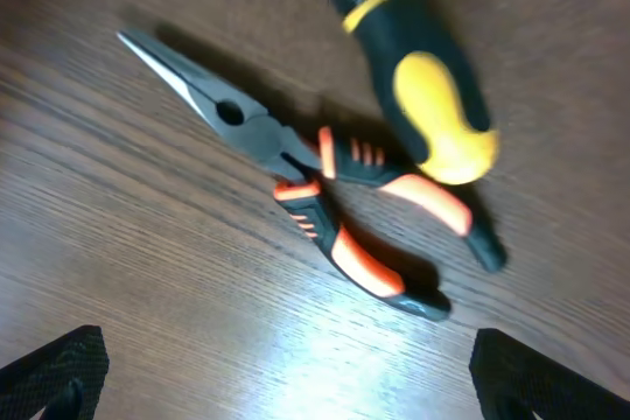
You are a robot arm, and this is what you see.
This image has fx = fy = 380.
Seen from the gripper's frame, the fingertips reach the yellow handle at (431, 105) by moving 1.7 in to the right, 2.1 in up and 1.7 in forward.
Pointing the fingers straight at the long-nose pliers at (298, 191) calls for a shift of 0.1 in to the right and 0.7 in up.
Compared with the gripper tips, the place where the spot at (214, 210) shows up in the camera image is higher.
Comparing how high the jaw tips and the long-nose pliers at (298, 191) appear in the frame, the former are lower.
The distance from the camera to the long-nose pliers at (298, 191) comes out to 5.6 in.
